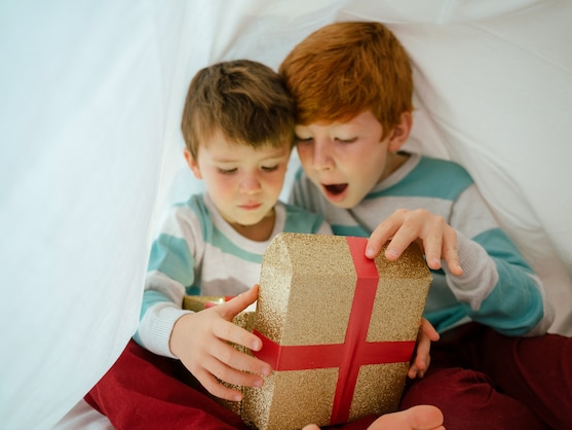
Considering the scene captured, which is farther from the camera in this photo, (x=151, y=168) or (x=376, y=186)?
(x=376, y=186)

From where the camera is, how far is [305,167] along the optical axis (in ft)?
3.31

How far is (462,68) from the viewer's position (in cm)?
101

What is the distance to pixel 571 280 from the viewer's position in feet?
3.29

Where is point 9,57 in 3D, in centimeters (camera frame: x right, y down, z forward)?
(-24, -14, 54)

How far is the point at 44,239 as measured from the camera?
1.87 feet

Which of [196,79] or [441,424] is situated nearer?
[441,424]

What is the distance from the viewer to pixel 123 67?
59cm

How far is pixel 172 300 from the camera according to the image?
0.85m

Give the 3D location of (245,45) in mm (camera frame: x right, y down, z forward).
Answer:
(-67, -285, 1044)

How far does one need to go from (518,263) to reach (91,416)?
63 centimetres

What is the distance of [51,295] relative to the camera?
1.93ft

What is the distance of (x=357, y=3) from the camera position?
3.23 feet

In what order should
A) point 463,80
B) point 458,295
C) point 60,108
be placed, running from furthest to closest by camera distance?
point 463,80 → point 458,295 → point 60,108

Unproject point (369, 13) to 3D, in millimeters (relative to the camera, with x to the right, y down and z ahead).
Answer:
(133, -322, 993)

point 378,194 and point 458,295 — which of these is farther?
point 378,194

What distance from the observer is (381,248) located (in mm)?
665

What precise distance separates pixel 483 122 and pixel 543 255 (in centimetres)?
24

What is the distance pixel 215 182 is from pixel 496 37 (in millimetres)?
495

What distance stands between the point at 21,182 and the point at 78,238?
0.07 m

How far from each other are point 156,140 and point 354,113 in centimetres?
41

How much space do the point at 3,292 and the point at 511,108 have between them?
0.77 meters

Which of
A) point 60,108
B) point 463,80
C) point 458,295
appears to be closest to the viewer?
point 60,108
